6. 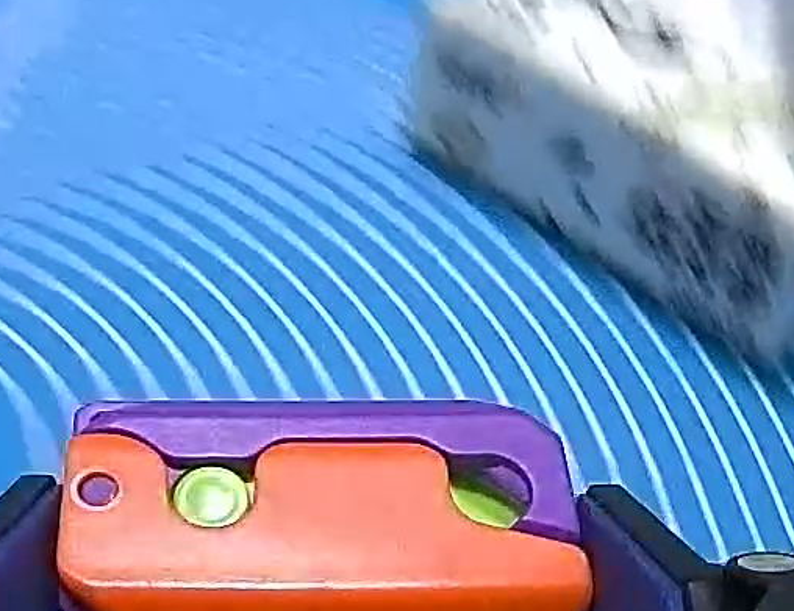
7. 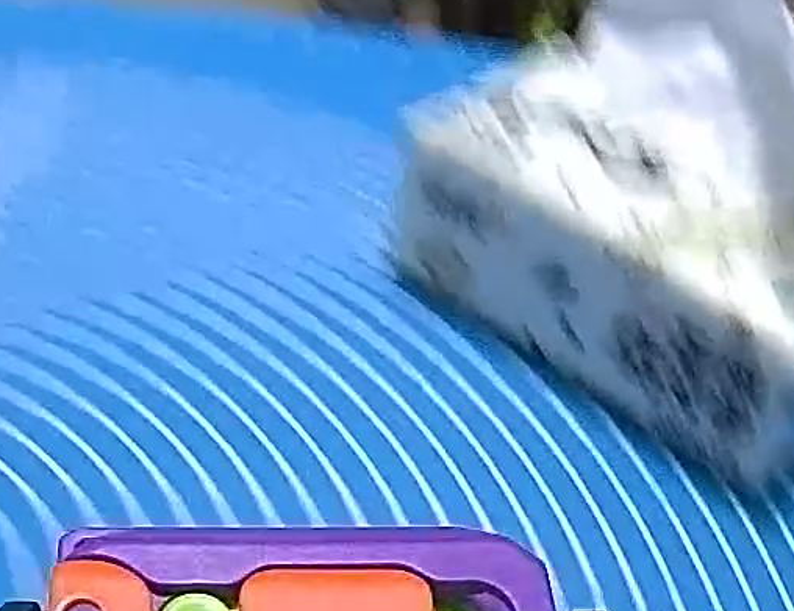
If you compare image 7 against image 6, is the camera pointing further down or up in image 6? down
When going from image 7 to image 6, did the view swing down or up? down
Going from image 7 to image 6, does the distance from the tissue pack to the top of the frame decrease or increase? decrease
